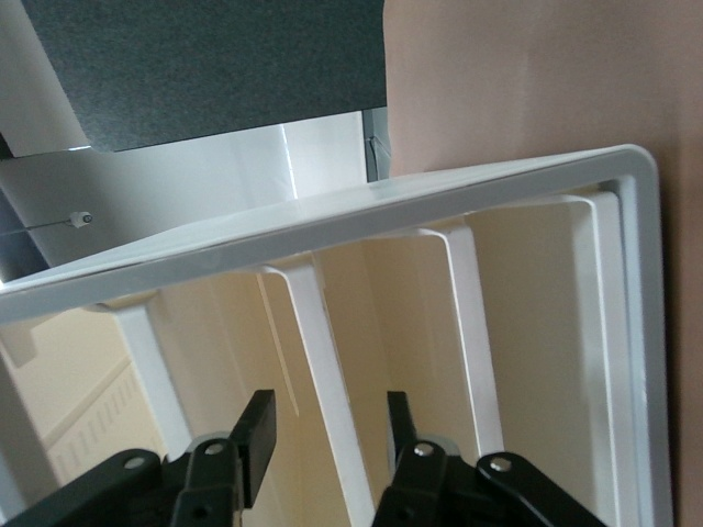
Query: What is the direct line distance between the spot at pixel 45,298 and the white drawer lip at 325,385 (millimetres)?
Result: 110 mm
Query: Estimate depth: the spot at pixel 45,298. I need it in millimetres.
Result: 152 mm
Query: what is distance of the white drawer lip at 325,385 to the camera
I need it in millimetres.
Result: 178 mm
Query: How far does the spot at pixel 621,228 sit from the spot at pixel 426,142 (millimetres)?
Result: 311 mm
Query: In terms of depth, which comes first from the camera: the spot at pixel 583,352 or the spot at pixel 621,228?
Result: the spot at pixel 621,228
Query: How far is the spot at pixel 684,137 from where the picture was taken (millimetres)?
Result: 171 mm
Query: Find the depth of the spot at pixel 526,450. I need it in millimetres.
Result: 312 mm
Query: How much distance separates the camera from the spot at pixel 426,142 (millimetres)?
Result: 469 mm
